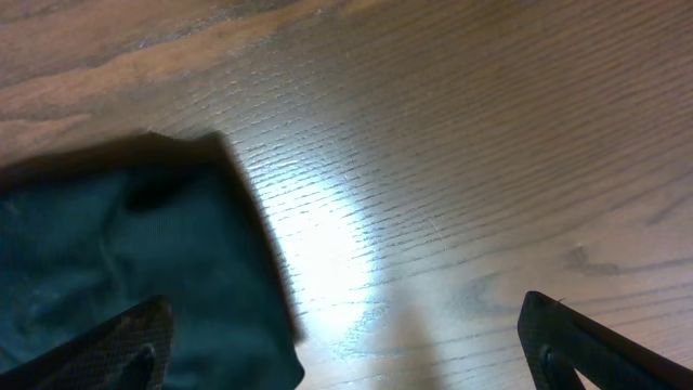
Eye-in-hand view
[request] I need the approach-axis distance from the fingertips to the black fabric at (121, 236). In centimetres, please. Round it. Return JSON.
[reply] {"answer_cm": 10}
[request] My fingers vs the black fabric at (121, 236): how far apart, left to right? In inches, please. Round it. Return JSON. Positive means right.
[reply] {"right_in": -5}
